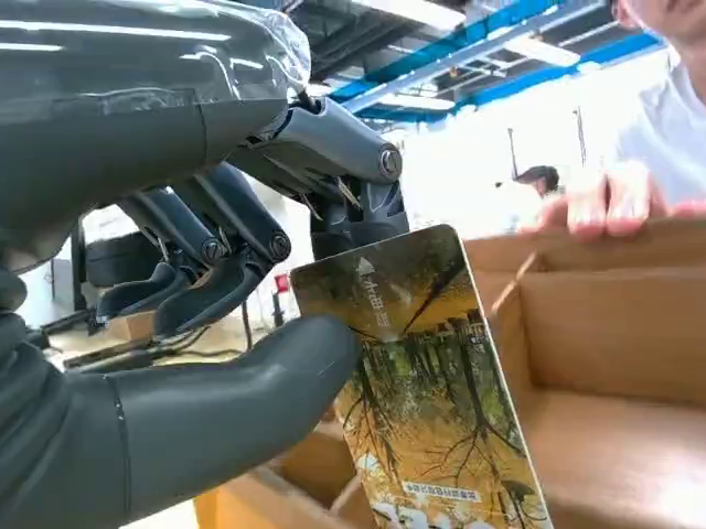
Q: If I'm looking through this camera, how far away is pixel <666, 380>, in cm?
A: 17.8
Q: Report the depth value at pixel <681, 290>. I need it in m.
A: 0.169
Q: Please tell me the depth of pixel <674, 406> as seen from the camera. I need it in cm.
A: 17.7
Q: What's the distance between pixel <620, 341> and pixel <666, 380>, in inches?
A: 0.8
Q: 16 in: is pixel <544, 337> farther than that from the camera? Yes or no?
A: no
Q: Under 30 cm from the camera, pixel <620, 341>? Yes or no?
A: yes
